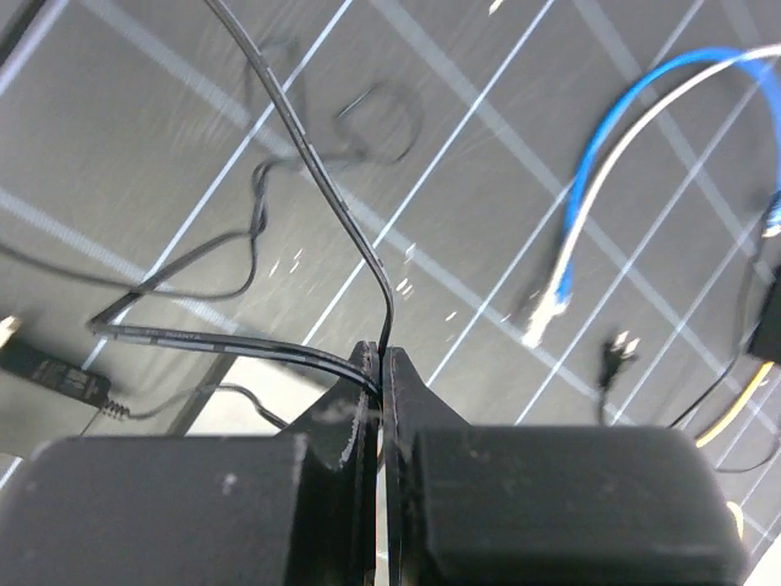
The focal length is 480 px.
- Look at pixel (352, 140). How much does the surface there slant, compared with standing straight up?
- 90 degrees
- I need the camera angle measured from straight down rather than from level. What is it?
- 27 degrees
